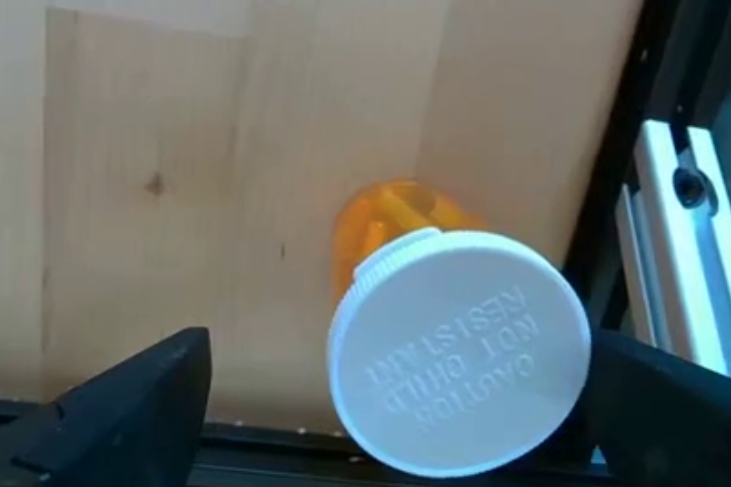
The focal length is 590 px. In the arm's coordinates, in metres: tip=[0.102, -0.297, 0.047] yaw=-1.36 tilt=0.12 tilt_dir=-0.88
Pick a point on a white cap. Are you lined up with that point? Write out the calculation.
White cap: at (462, 353)
Going straight down, the gripper lands at: (389, 356)
Error right in the image ≈ 0.009 m
Error up in the image ≈ 0.007 m
Image right, in the arm's axes = (cos(yaw), sin(yaw)) = (cos(-1.36), sin(-1.36)) = (0.209, -0.978)
Image up, in the arm's axes = (-sin(yaw), cos(yaw)) = (0.978, 0.209)
Move = error right × image right + error up × image up = 0.009 × (0.209, -0.978) + 0.007 × (0.978, 0.209) = (0.009, -0.007) m
New position = tip + move = (0.102, -0.297) + (0.009, -0.007) = (0.111, -0.304) m
Length of the move = √(0.009² + (-0.007)²) = 0.011 m
Lined up (within 0.02 m)? 0.011 < 0.02, so yes
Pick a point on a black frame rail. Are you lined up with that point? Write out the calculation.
Black frame rail: at (633, 120)
Going straight down, the gripper lands at: (389, 356)
Error right in the image ≈ 0.076 m
Error up in the image ≈ 0.039 m
Image right, in the arm's axes = (cos(yaw), sin(yaw)) = (cos(-1.36), sin(-1.36)) = (0.209, -0.978)
Image up, in the arm's axes = (-sin(yaw), cos(yaw)) = (0.978, 0.209)
Move = error right × image right + error up × image up = 0.076 × (0.209, -0.978) + 0.039 × (0.978, 0.209) = (0.054, -0.066) m
New position = tip + move = (0.102, -0.297) + (0.054, -0.066) = (0.156, -0.363) m
Length of the move = √(0.054² + (-0.066)²) = 0.085 m
Lined up (within 0.02 m)? 0.085 ≥ 0.02, so no
